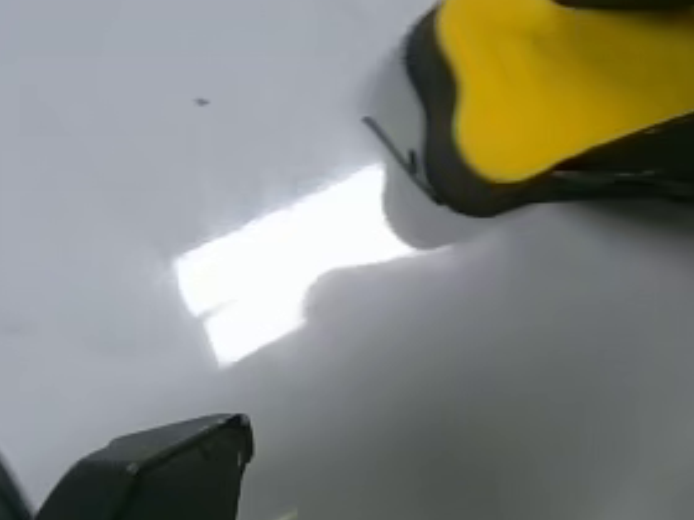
Farther one, pixel (x=209, y=511) or pixel (x=576, y=112)?
(A) pixel (x=209, y=511)
(B) pixel (x=576, y=112)
(B)
Can you see whether pixel (x=667, y=174) or pixel (x=107, y=503) is farther from the camera?
(A) pixel (x=667, y=174)
(B) pixel (x=107, y=503)
(A)
Any idea how far pixel (x=209, y=511) is from pixel (x=278, y=211)?
(A) 2.5 inches
(B) 5.5 inches
(A)
Estimate depth: pixel (x=278, y=211).
(A) 8.7 inches
(B) 12.8 inches
(C) 4.0 inches
(D) 5.9 inches
(D)
Find the distance between pixel (x=536, y=219) and the camera.
(A) 2.9 inches
(B) 4.3 inches
(C) 6.5 inches
(D) 1.9 inches
(C)
Looking at this photo, what's the depth of pixel (x=491, y=26)?
(A) 11.0 inches
(B) 1.9 inches
(C) 3.4 inches
(D) 6.1 inches
(D)
